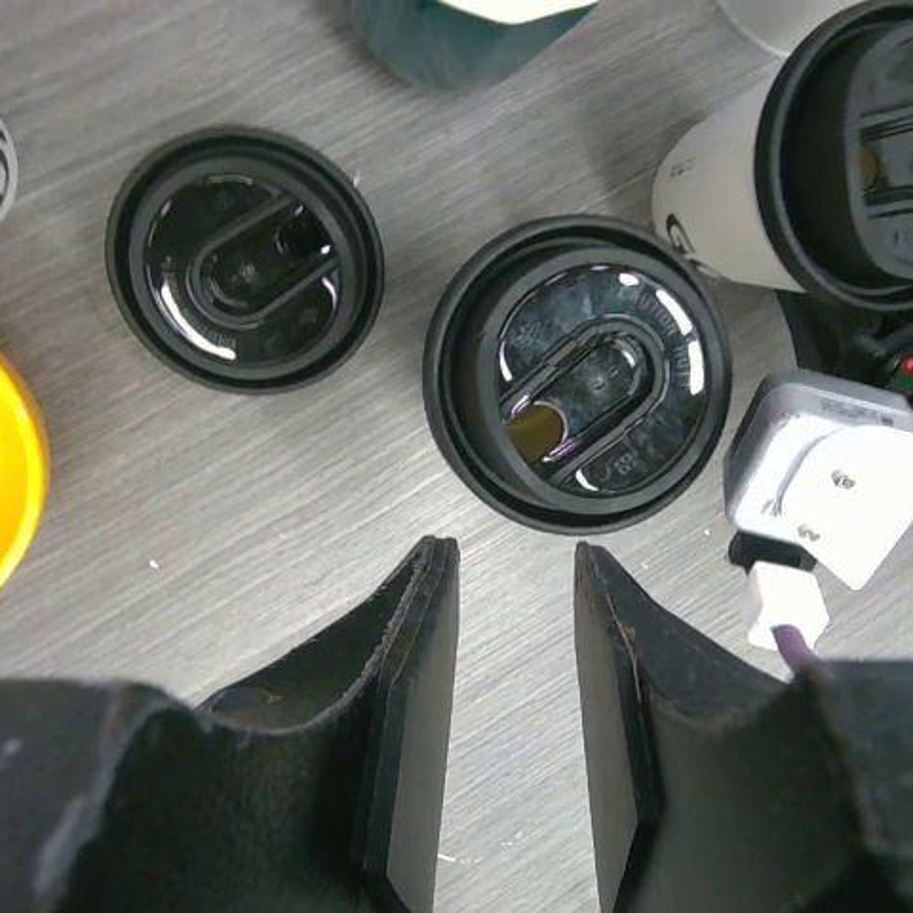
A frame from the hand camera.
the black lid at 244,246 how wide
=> 3.4 inches
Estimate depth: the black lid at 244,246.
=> 9.4 inches
